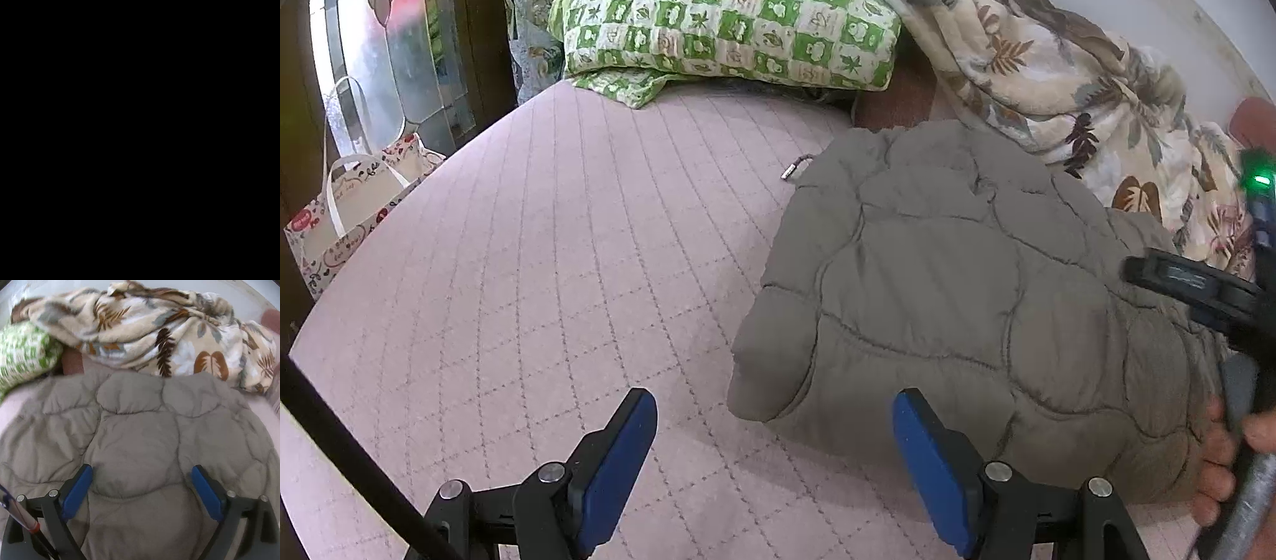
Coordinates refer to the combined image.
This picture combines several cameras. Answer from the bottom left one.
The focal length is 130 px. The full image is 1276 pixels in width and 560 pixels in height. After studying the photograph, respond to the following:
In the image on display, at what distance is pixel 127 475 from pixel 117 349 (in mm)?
298

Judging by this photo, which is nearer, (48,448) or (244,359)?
(48,448)

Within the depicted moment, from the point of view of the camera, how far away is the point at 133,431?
0.134 m

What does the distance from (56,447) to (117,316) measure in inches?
14.81

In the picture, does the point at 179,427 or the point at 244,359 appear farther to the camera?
the point at 244,359

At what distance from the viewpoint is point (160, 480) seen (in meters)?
0.103

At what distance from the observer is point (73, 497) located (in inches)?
2.59

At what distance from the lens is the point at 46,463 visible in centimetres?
10.1

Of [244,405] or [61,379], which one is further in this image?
[61,379]

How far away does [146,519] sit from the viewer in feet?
0.261

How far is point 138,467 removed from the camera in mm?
107

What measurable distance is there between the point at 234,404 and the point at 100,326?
35.1 centimetres

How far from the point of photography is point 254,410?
34.1 cm

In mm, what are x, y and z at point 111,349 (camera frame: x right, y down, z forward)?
(-70, -178, 294)

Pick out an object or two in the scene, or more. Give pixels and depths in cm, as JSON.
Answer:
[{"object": "jacket", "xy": [144, 442], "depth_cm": 12.5}]

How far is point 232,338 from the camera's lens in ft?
0.965

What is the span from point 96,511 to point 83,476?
0.107 feet

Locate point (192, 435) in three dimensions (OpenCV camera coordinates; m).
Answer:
(0.056, 0.016, 0.135)
